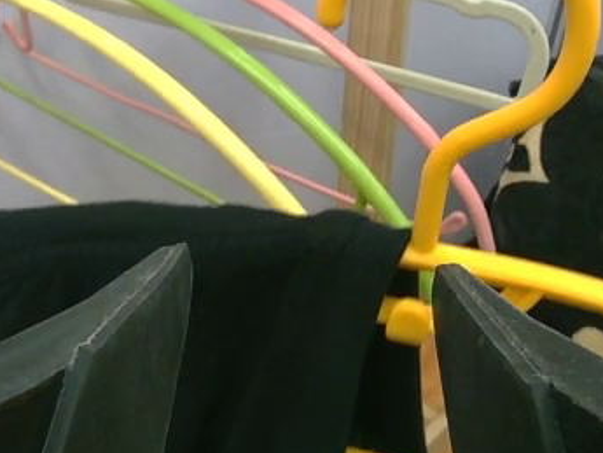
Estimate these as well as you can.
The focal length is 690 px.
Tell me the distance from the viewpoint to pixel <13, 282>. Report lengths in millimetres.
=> Along the camera's viewing axis, pixel <13, 282> is 200 millimetres out.
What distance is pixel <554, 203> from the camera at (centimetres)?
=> From the lens, pixel <554, 203> is about 65.5 centimetres away.
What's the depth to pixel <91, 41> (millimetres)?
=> Pixel <91, 41> lies at roughly 295 millimetres from the camera.
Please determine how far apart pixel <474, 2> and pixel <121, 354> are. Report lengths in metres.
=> In the real scene, pixel <474, 2> and pixel <121, 354> are separated by 0.358 metres, point to point.
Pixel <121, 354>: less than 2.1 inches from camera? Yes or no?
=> no
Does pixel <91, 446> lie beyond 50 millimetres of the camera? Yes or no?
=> yes
